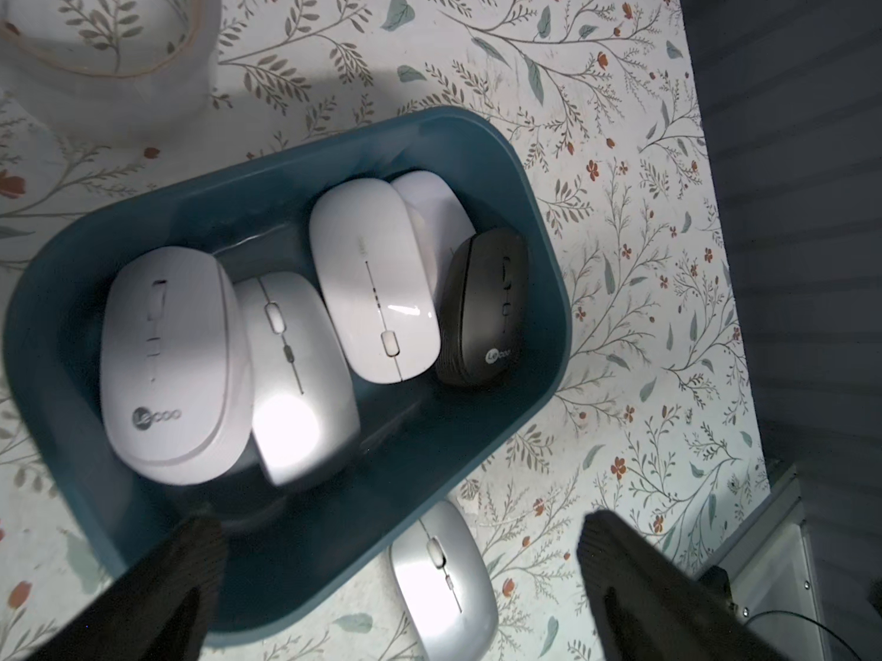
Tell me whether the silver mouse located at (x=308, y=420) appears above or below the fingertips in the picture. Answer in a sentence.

In the picture, the silver mouse located at (x=308, y=420) is above the fingertips.

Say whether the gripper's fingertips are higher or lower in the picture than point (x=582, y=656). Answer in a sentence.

In the picture, the gripper's fingertips appear higher than point (x=582, y=656).

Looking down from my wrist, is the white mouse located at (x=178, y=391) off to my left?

yes

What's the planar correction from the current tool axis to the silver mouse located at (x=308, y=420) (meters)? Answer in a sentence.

You'd move 0.044 metres left and 0.052 metres down.

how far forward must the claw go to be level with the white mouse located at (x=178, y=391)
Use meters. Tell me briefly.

About 0.066 metres.

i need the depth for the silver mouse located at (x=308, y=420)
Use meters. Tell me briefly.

Close to 0.201 metres.

